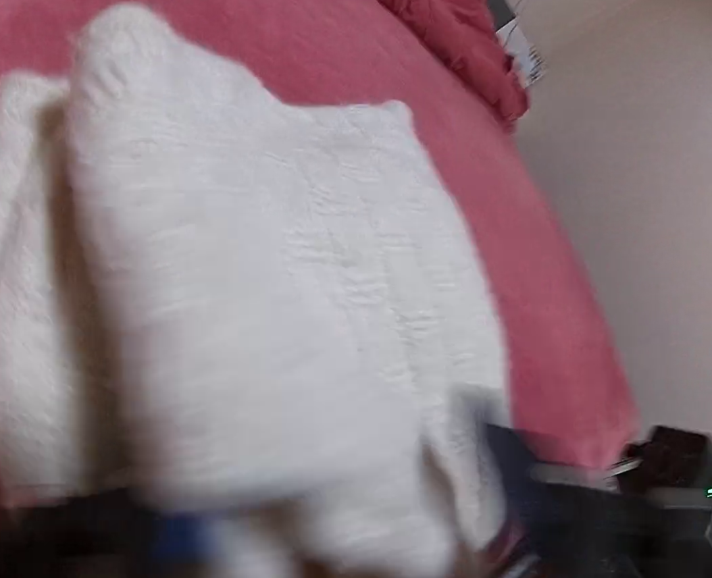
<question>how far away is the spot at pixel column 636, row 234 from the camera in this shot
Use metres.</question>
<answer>1.631</answer>
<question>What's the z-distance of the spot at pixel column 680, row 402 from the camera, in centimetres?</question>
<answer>132.2</answer>
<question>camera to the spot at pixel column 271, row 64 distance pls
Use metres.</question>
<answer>0.300</answer>
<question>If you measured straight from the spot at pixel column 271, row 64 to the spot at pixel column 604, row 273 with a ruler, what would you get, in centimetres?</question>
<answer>189.0</answer>
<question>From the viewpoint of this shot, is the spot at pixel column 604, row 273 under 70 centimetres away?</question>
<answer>No</answer>
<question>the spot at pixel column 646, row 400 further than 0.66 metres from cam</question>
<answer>Yes</answer>
